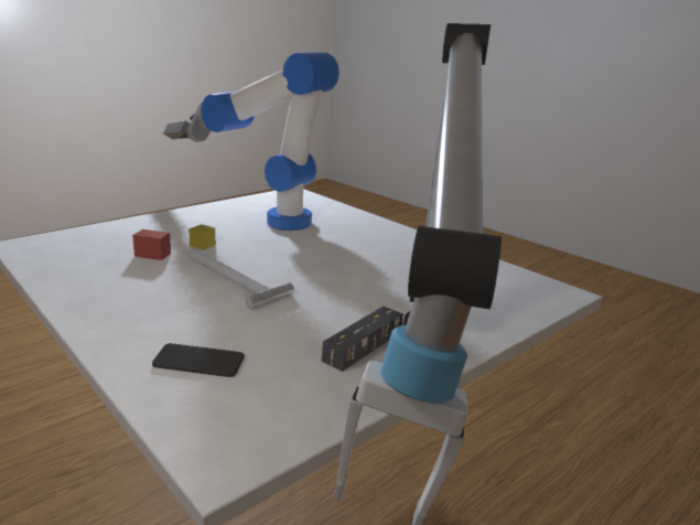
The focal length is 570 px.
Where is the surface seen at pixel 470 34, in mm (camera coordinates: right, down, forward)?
(190, -362, 924)

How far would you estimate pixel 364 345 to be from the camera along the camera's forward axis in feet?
3.20

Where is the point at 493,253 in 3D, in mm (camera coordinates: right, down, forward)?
(115, -8, 471)

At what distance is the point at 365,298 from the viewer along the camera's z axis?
1.20m

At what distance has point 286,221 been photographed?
154.4 cm

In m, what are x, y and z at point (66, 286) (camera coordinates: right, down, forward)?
(-0.598, 0.051, 1.153)

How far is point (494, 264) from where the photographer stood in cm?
46.8

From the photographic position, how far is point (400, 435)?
2.01 meters

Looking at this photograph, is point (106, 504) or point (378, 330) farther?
point (106, 504)

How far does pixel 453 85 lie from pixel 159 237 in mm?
803

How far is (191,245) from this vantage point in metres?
1.40

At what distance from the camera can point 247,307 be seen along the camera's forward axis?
1.12 m

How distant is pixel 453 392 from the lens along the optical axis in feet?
1.68

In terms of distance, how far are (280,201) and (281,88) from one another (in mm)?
303

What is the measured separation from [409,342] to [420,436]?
161.3 cm

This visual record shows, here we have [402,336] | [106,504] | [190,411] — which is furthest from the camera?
[106,504]

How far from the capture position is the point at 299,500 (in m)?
1.69

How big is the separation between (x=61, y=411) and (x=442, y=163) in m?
1.86

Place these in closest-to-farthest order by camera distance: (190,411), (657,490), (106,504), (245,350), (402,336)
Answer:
(402,336), (190,411), (245,350), (106,504), (657,490)

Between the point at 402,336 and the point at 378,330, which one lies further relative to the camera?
the point at 378,330

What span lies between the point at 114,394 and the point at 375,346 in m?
0.44

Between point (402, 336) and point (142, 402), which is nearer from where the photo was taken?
point (402, 336)

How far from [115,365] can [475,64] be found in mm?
726
